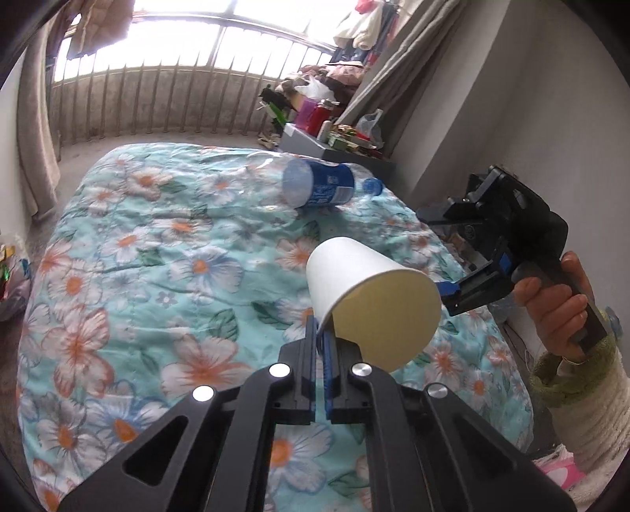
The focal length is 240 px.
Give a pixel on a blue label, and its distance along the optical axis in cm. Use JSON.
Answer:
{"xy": [315, 185], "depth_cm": 26.6}

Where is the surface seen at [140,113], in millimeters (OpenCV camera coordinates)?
(-1376, -1193, 1240)

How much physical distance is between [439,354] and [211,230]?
0.28m

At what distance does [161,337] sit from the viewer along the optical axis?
5.55 inches

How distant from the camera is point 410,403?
6.6 centimetres

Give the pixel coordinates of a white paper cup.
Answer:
(366, 299)

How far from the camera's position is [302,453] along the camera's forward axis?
12.2 centimetres

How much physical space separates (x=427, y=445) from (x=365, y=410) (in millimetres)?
24

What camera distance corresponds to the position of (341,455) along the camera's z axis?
127mm

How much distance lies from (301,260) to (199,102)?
6.613ft

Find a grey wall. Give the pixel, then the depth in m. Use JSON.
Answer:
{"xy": [492, 99], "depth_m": 0.960}

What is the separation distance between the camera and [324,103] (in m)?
0.95

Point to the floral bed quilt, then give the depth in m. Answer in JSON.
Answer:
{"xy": [158, 256], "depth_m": 0.186}

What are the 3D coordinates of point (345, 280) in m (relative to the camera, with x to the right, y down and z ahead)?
(0.013, 0.007, 0.109)

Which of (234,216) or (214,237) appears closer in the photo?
(214,237)

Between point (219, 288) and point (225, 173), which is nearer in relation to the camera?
point (219, 288)

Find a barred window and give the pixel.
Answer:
(177, 46)

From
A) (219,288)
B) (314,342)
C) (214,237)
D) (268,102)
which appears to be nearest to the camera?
(314,342)

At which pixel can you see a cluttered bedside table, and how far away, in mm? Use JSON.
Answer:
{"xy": [335, 142], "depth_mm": 959}

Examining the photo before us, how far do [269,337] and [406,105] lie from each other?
157.6cm

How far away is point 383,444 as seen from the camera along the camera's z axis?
0.150ft

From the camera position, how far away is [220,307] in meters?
0.18

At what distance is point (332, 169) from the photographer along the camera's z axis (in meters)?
0.28
